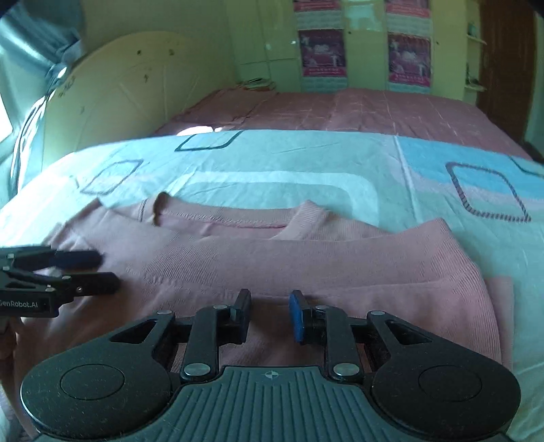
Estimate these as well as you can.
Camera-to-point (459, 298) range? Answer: Roughly 13.2 cm from the viewpoint.
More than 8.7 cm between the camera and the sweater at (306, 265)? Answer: Yes.
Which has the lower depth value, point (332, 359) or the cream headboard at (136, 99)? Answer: That's point (332, 359).
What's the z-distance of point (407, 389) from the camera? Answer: Its depth is about 4.5 cm.
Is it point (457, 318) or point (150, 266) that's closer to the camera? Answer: Closer: point (457, 318)
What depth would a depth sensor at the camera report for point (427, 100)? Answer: 117.3 cm or so.
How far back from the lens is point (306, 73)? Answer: Maybe 188.8 cm.
